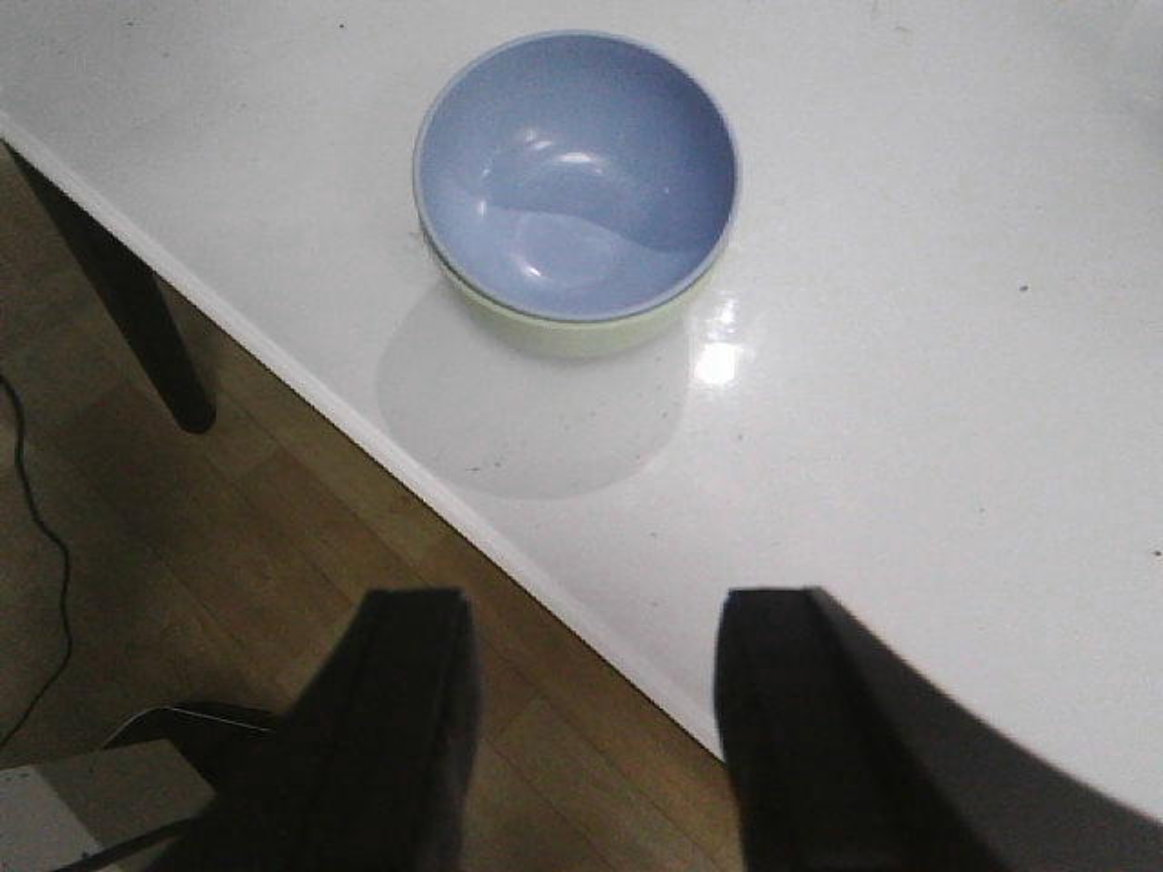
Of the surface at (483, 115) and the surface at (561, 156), the surface at (483, 115) is higher.
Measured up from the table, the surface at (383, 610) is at 9.6 inches.
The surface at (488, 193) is 1.2 inches above the table.
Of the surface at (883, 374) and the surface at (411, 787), the surface at (883, 374) is lower.
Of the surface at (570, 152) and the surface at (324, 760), the surface at (324, 760) is higher.
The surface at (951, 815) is 10.6 inches above the table.
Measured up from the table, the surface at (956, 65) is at 0.0 inches.
